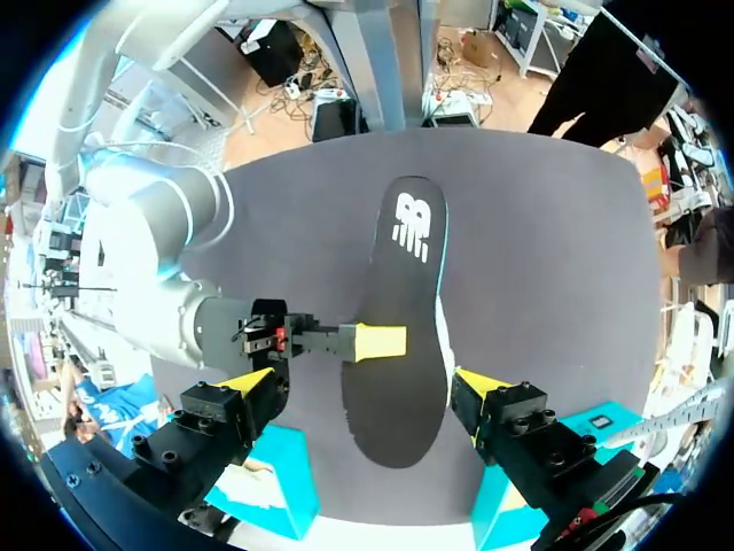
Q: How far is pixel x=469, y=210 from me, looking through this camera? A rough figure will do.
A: 411 mm.
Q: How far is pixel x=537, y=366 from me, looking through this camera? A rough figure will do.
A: 366 mm.
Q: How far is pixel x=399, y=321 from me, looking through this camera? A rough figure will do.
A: 184 mm.
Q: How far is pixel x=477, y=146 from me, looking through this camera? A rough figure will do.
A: 410 mm.
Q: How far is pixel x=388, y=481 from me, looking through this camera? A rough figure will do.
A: 409 mm.
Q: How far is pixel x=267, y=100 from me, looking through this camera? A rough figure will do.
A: 1439 mm.
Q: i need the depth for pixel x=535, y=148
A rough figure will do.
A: 382 mm.
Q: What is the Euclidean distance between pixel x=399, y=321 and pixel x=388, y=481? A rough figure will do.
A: 478 mm.
